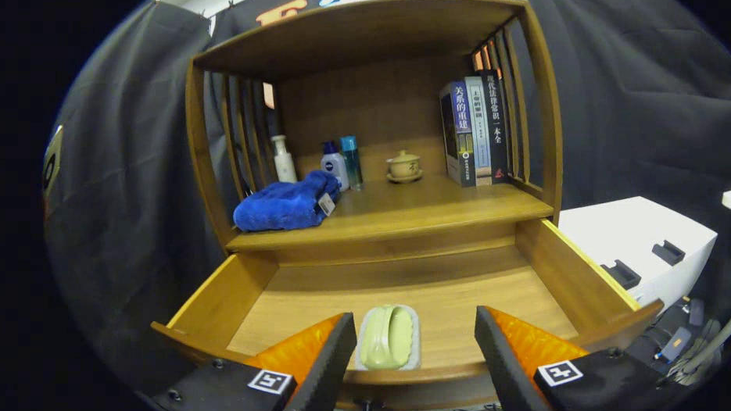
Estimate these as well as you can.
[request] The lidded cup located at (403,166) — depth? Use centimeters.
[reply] 60.3 centimeters
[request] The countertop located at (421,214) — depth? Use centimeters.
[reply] 39.8 centimeters
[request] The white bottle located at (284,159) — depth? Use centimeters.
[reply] 62.6 centimeters
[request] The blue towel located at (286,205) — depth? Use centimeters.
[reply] 42.1 centimeters
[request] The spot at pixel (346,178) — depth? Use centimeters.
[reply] 65.1 centimeters
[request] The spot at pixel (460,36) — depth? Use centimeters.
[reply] 40.8 centimeters
